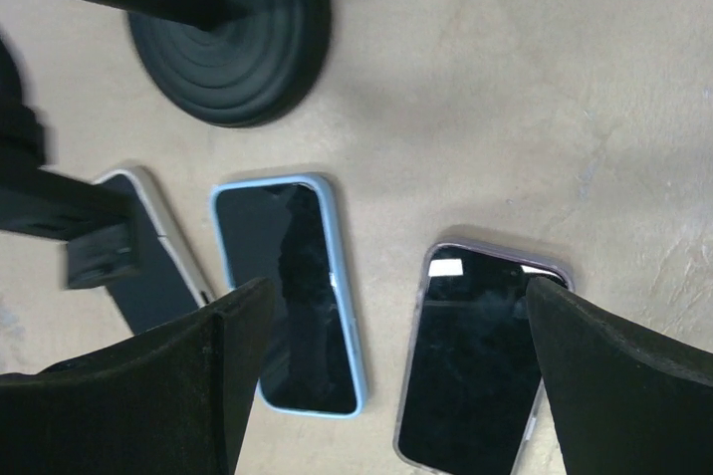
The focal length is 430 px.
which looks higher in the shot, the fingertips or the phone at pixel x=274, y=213 the phone at pixel x=274, y=213
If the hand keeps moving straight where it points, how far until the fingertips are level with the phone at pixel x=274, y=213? 0.079 m
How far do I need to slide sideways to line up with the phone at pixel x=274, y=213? 0.070 m left
